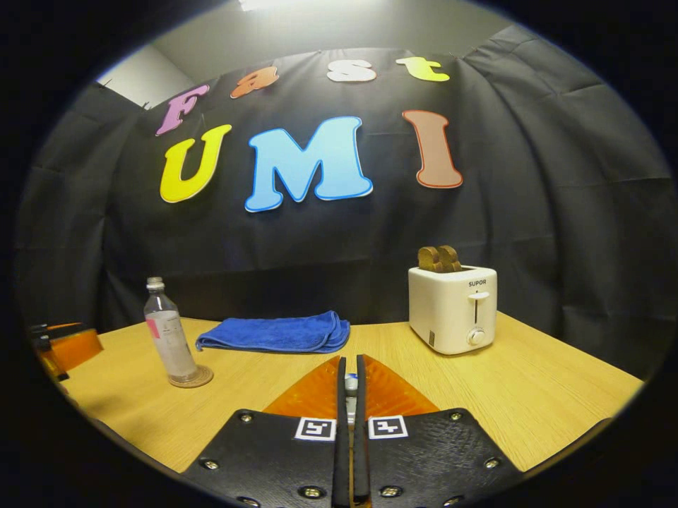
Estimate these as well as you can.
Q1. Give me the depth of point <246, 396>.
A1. 0.251 meters

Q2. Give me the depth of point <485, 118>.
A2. 0.517 meters

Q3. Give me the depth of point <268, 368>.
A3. 0.347 meters

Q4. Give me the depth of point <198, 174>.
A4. 0.591 meters

